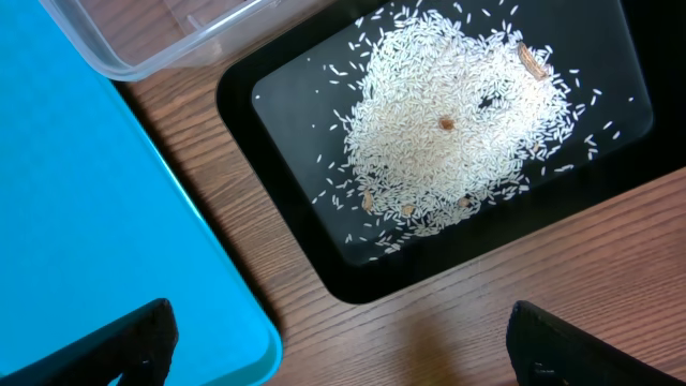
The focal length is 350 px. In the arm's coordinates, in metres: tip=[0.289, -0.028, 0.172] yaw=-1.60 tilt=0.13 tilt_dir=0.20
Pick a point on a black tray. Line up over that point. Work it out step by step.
Black tray: at (360, 280)
Going straight down, the gripper lands at: (348, 167)
Offset right in the picture ~ 0.011 m
Offset up in the picture ~ -0.093 m
Picture right, in the arm's axes = (cos(yaw), sin(yaw)) = (cos(-1.60), sin(-1.60)) = (-0.029, -1.000)
Picture up, in the arm's axes = (-sin(yaw), cos(yaw)) = (1.000, -0.029)
Move = offset right * picture right + offset up * picture up = 0.011 * (-0.029, -1.000) + (-0.093) * (1.000, -0.029) = (-0.093, -0.008) m
New position = tip + move = (0.289, -0.028) + (-0.093, -0.008) = (0.196, -0.036) m
Length of the move = sqrt((-0.093)**2 + (-0.008)**2) = 0.093 m
Lined up before moving (within 0.02 m)? 0.093 >= 0.02, so no
